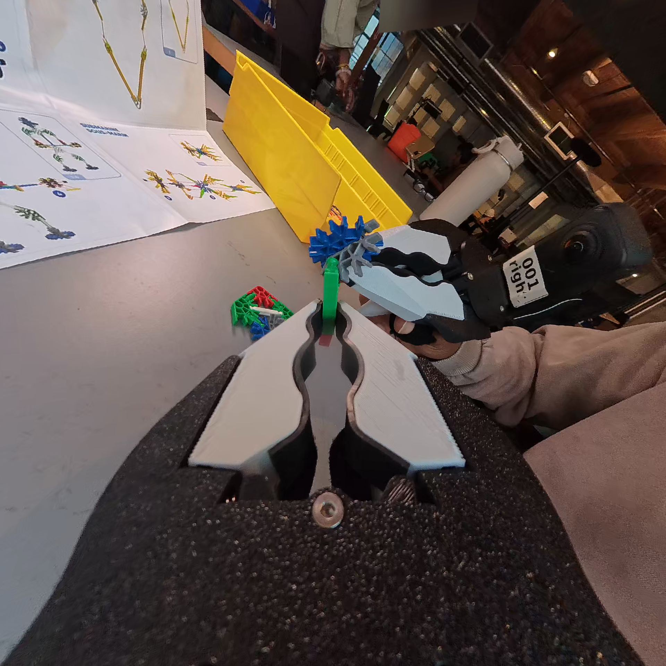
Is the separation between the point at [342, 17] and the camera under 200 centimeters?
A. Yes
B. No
A.
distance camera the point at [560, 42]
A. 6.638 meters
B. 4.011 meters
B.
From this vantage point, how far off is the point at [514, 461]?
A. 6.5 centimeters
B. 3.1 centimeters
A.
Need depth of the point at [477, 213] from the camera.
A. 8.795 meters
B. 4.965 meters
B.
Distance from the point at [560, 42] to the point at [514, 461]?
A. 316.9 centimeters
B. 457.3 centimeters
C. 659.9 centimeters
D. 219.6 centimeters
C.
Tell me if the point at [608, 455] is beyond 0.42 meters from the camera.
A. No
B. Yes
A.
